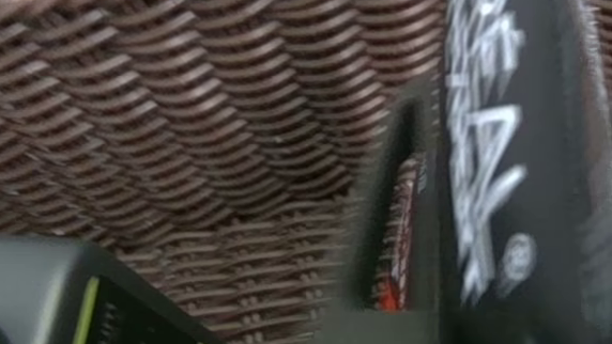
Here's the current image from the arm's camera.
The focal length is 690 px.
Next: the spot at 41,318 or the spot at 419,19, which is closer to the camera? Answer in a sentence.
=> I'd say the spot at 41,318.
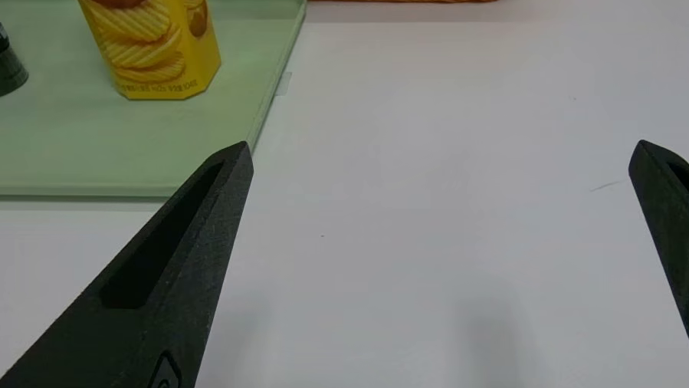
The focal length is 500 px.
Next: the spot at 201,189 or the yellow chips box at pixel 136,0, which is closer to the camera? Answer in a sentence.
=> I'd say the spot at 201,189.
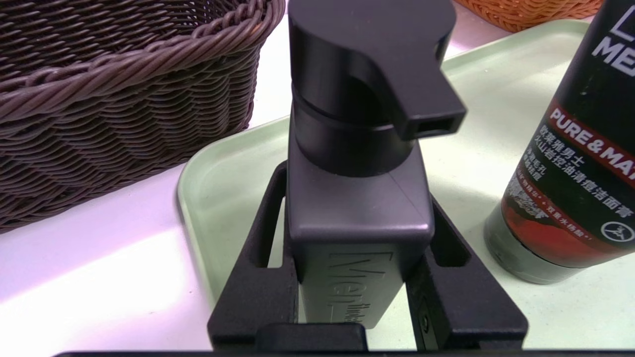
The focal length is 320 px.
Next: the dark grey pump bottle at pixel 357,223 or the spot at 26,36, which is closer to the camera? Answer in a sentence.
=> I'd say the dark grey pump bottle at pixel 357,223.
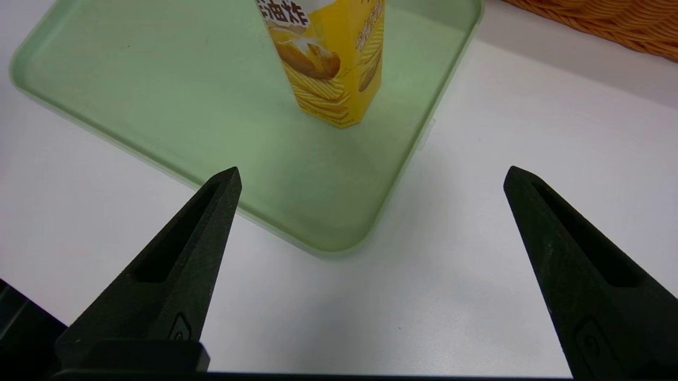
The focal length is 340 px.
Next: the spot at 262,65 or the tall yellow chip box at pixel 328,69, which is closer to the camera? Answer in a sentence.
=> I'd say the tall yellow chip box at pixel 328,69.
